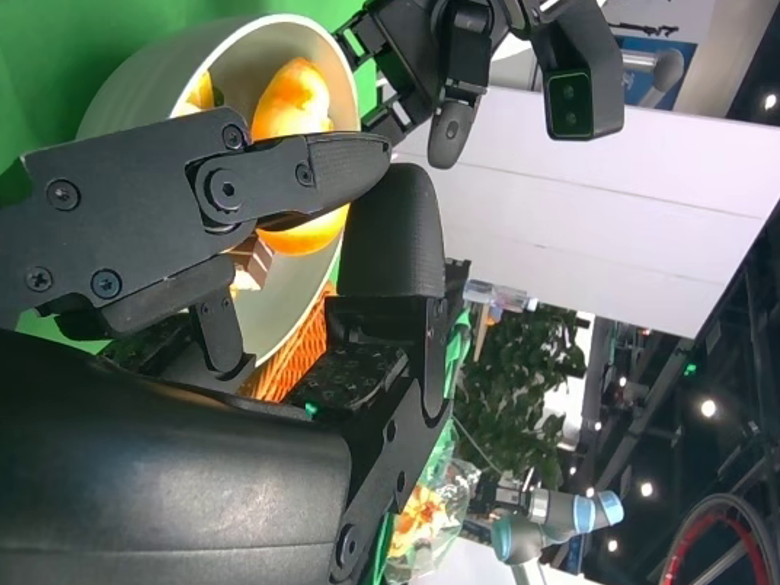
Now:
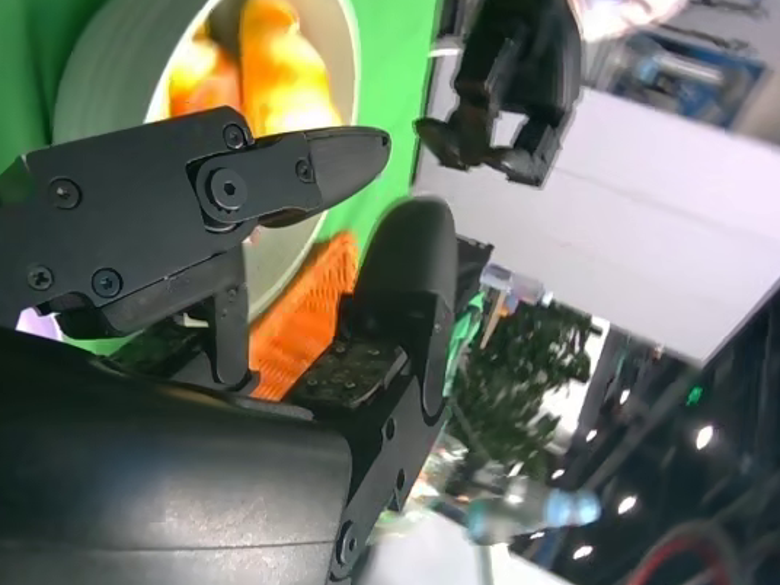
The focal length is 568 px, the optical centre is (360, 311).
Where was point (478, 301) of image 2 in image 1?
[464, 319]
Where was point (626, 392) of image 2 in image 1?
[623, 378]
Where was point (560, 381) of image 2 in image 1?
[558, 380]
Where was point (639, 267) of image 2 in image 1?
[614, 255]
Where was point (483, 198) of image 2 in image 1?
[455, 218]
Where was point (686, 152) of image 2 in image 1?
[638, 138]
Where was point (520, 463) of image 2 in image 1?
[532, 468]
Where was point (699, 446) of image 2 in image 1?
[704, 419]
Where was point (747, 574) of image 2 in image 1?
[777, 540]
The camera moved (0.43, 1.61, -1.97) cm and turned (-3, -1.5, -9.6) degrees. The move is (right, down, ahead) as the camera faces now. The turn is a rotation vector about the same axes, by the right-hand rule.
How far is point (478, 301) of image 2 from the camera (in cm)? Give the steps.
Match in image 1: (464, 319)
Lens distortion: small
Corrected for the turn = (464, 319) rotated by (3, 1.5, 9.6) degrees = (479, 308)
Shift in y = 308 - 301 = 7 px, too small to triangulate
Depth ≈ 140.1 cm
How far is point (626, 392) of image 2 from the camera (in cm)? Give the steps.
Match in image 1: (623, 378)
Lens distortion: small
Corrected for the turn = (623, 378) rotated by (3, 1.5, 9.6) degrees = (627, 393)
Shift in x = 627 - 626 = 1 px, too small to triangulate
Depth ≈ 515.3 cm
